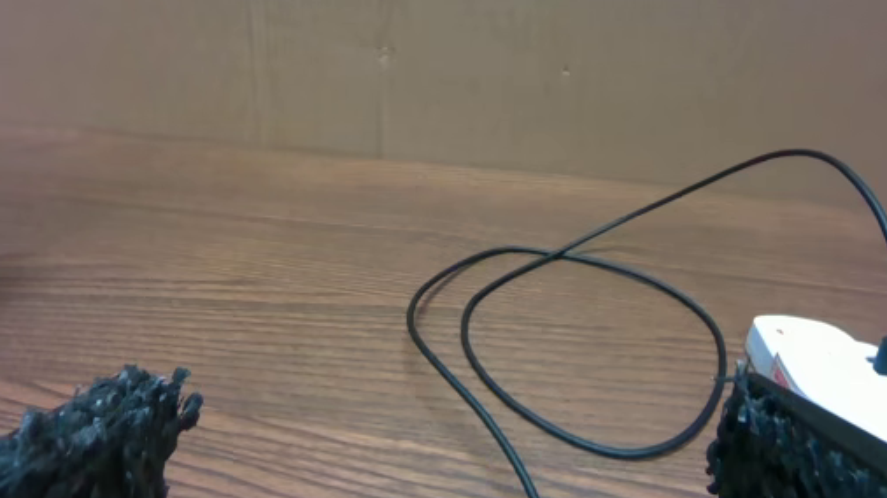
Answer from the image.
If the image gets a direction arrow showing which way the gripper must move to reach the white socket, does it point right or left? right
Of the charger and the white socket, is the white socket the one that isn't nearer the camera? no
For a viewer looking at a mirror reflection of this photo, which item sits on the left-hand side, the white socket or the charger? the white socket
